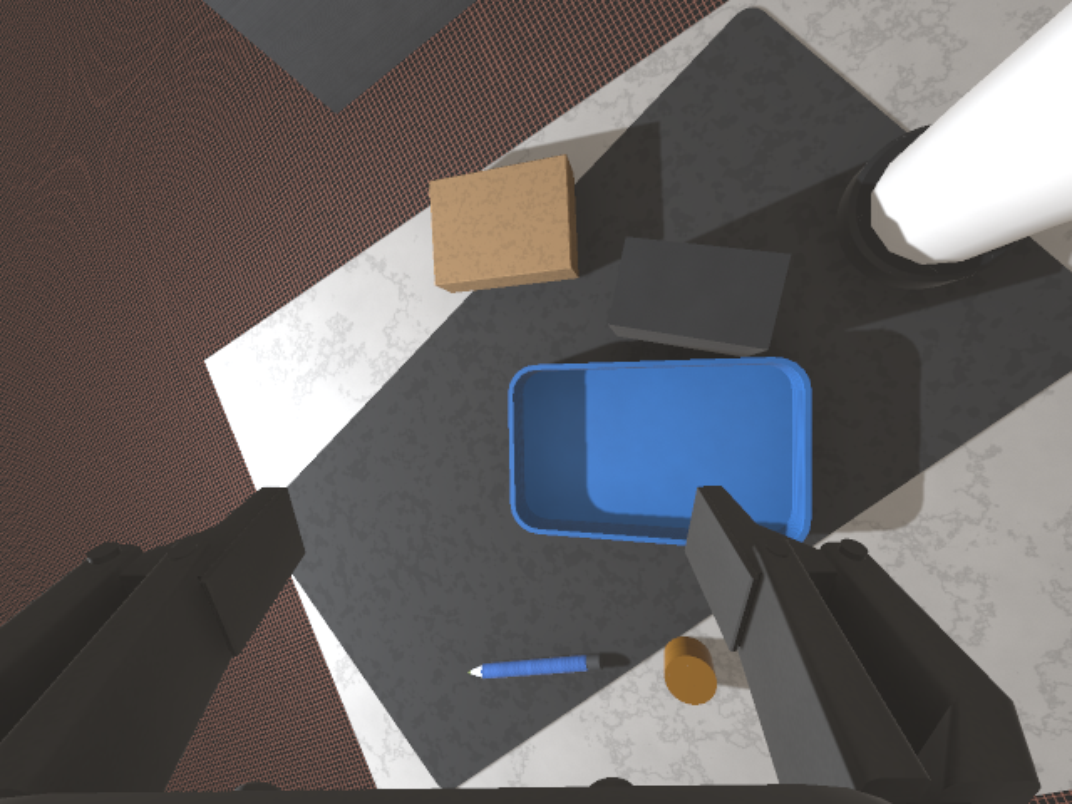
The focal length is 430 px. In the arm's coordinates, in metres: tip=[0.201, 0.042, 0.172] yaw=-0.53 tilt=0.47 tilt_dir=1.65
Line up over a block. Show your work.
Block: at (697, 295)
Spot straight below the gripper: (598, 433)
Gap right in the picture ~ 0.063 m
Gap up in the picture ~ 0.084 m
Picture right, in the arm's axes = (cos(yaw), sin(yaw)) = (cos(-0.53), sin(-0.53)) = (0.863, -0.506)
Picture up, in the arm's axes = (-sin(yaw), cos(yaw)) = (0.506, 0.863)
Move = gap right * picture right + gap up * picture up = 0.063 * (0.863, -0.506) + 0.084 * (0.506, 0.863) = (0.097, 0.041) m
New position = tip + move = (0.201, 0.042) + (0.097, 0.041) = (0.298, 0.083) m
Length of the move = sqrt(0.097**2 + 0.041**2) = 0.105 m
Lined up before moving (within 0.02 m)? 0.105 >= 0.02, so no
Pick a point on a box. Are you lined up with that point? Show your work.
Box: at (505, 226)
Spot straight below the gripper: (598, 433)
Gap right in the picture ~ -0.063 m
Gap up in the picture ~ 0.146 m
Picture right, in the arm's axes = (cos(yaw), sin(yaw)) = (cos(-0.53), sin(-0.53)) = (0.863, -0.506)
Picture up, in the arm's axes = (-sin(yaw), cos(yaw)) = (0.506, 0.863)
Move = gap right * picture right + gap up * picture up = -0.063 * (0.863, -0.506) + 0.146 * (0.506, 0.863) = (0.020, 0.158) m
New position = tip + move = (0.201, 0.042) + (0.020, 0.158) = (0.221, 0.200) m
Length of the move = sqrt(0.020**2 + 0.158**2) = 0.159 m
Lined up (within 0.02 m)? 0.159 >= 0.02, so no
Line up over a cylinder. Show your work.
Cylinder: at (689, 670)
Spot straight below the gripper: (598, 433)
Gap right in the picture ~ 0.064 m
Gap up in the picture ~ -0.156 m
Picture right, in the arm's axes = (cos(yaw), sin(yaw)) = (cos(-0.53), sin(-0.53)) = (0.863, -0.506)
Picture up, in the arm's axes = (-sin(yaw), cos(yaw)) = (0.506, 0.863)
Move = gap right * picture right + gap up * picture up = 0.064 * (0.863, -0.506) + (-0.156) * (0.506, 0.863) = (-0.024, -0.167) m
New position = tip + move = (0.201, 0.042) + (-0.024, -0.167) = (0.177, -0.125) m
Length of the move = sqrt((-0.024)**2 + (-0.167)**2) = 0.169 m
Lined up before moving (within 0.02 m)? 0.169 >= 0.02, so no
